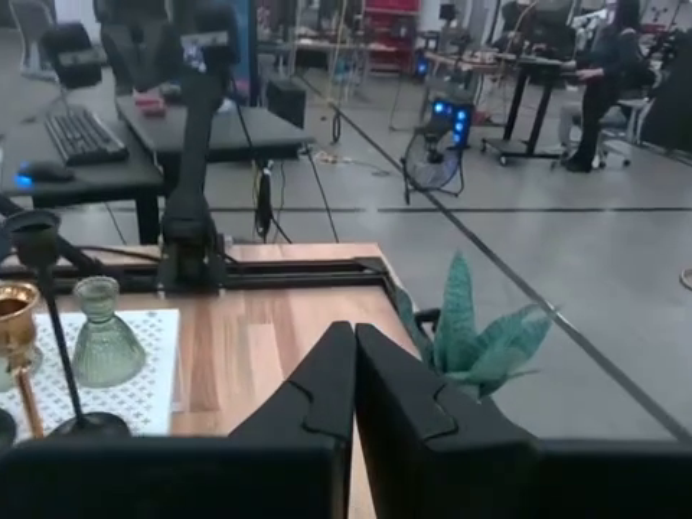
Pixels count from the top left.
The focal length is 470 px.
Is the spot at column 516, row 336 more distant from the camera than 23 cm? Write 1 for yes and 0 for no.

1

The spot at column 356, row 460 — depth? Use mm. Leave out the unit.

573

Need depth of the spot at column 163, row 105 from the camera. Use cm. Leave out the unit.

145.2

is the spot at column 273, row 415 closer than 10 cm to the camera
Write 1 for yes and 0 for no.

1

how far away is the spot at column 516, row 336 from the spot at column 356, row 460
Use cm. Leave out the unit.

24.2

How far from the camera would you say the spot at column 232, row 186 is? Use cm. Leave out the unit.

360.8

